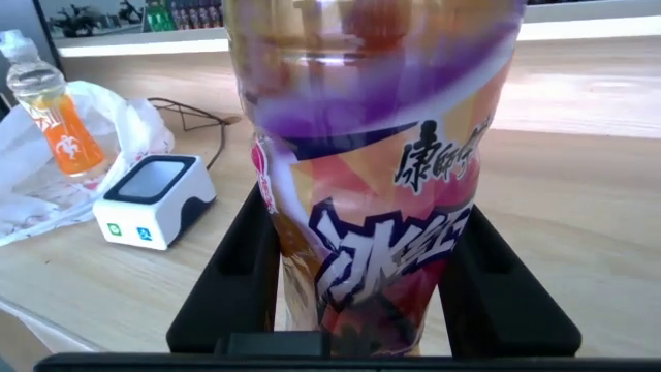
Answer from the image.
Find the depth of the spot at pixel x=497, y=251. 85 mm
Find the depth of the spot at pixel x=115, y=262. 384 mm
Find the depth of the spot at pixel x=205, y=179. 441 mm
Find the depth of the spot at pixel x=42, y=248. 423 mm
